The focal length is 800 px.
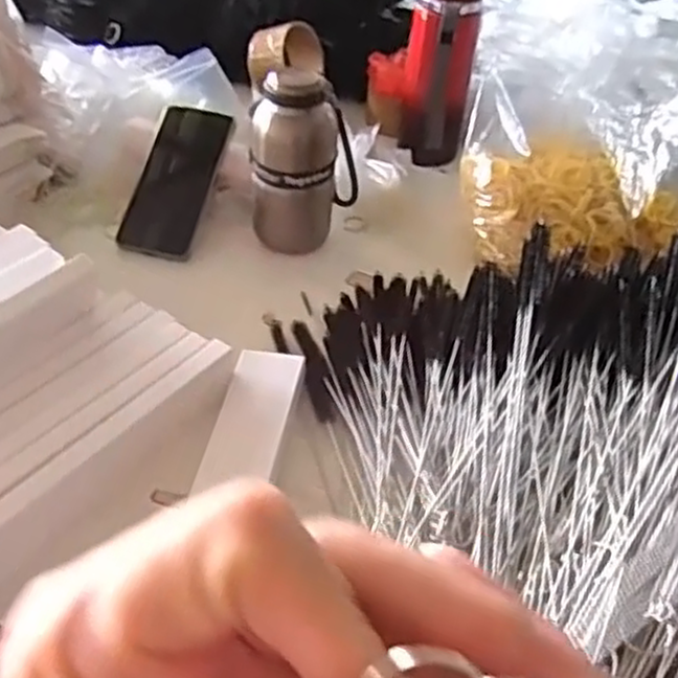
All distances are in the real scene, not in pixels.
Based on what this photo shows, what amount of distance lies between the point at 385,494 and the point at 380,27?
619mm

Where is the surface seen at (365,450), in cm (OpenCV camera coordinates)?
(1.8, 7.8, 55.8)

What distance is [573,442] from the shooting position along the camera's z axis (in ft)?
1.694

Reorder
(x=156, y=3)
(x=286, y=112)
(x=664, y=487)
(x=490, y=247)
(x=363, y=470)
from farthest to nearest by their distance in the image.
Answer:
(x=156, y=3), (x=490, y=247), (x=286, y=112), (x=363, y=470), (x=664, y=487)

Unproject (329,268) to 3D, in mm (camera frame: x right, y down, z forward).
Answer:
(-10, -65, 753)

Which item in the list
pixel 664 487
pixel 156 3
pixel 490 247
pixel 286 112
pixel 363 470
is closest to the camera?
pixel 664 487

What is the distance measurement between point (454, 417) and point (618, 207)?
0.950ft

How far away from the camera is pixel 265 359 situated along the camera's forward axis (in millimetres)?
614

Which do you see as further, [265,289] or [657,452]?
[265,289]

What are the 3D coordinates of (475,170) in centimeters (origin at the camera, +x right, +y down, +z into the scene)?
(12.6, -15.7, 76.3)

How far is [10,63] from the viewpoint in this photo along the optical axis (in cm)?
75.1

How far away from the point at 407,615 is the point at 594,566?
334mm

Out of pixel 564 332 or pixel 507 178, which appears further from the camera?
pixel 507 178

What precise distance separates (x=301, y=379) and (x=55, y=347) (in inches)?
7.37

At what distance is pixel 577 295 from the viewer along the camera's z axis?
0.583m

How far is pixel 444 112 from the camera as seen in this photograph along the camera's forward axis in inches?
33.37

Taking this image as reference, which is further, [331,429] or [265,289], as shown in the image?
[265,289]

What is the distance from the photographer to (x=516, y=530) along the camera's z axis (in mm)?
482

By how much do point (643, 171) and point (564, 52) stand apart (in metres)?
0.201

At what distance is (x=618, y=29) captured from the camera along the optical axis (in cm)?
78.9

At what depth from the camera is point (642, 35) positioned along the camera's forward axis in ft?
2.544

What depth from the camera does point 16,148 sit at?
716 millimetres

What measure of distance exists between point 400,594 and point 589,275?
0.474 m
